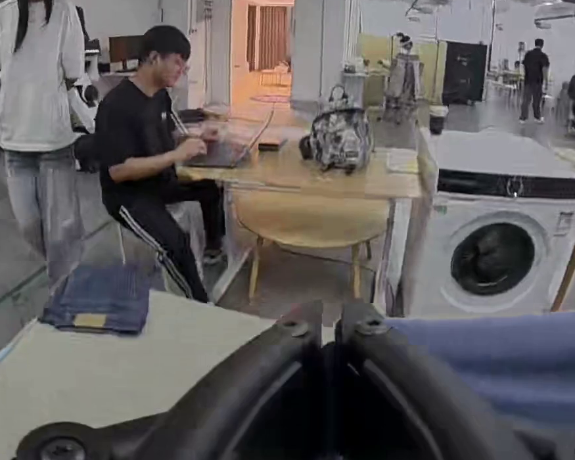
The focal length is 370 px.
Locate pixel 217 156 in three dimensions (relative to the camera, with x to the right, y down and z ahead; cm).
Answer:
(-29.7, -30.4, 154.8)

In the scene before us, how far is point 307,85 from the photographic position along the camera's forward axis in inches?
229.52

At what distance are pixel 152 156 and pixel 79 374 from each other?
0.977 metres

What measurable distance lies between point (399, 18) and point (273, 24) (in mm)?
2865

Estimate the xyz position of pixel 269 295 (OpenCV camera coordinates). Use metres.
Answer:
(-0.092, 0.336, 1.916)

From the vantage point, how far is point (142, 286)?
101.6cm

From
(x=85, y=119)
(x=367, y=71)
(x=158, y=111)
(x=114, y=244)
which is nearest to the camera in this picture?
(x=158, y=111)

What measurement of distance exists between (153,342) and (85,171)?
3.181 metres

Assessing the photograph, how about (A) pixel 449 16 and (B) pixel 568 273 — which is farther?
(A) pixel 449 16

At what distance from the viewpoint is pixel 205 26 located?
5.483 metres

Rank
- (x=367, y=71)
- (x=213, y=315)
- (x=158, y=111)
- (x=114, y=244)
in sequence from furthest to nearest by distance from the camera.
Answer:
(x=367, y=71) → (x=114, y=244) → (x=158, y=111) → (x=213, y=315)

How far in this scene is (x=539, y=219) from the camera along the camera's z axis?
119.6 centimetres

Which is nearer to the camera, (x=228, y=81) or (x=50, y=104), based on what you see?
(x=50, y=104)

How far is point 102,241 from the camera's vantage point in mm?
2376

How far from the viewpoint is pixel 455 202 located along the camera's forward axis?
1.240m

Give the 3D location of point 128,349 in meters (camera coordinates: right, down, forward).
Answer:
(-0.372, 0.296, 0.830)

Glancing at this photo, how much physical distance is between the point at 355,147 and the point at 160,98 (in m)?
0.886

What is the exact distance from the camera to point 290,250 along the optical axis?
7.654ft

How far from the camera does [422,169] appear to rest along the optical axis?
4.701 ft

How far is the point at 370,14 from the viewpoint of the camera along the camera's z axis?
270.75 inches

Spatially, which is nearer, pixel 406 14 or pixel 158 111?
pixel 158 111

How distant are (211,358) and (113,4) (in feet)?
17.982

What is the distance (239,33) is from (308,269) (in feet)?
17.452
